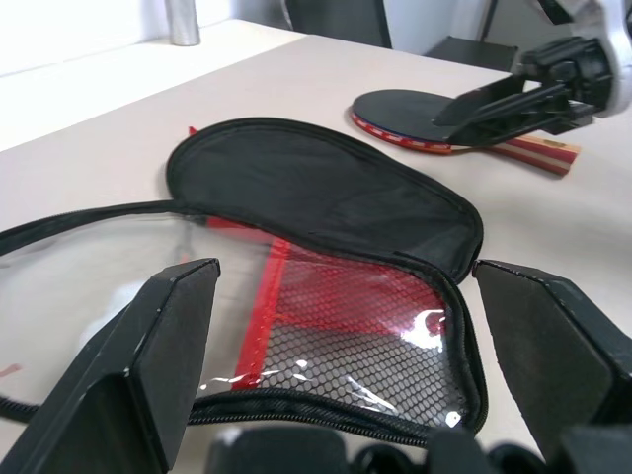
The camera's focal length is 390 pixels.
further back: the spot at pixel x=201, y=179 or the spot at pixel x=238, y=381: the spot at pixel x=201, y=179
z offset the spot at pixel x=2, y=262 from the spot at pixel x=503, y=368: 14.4 centimeters
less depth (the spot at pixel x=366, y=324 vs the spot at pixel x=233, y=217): the spot at pixel x=366, y=324
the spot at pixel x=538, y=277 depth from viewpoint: 7.8 centimeters
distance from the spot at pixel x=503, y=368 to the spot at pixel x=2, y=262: 27.5 centimeters
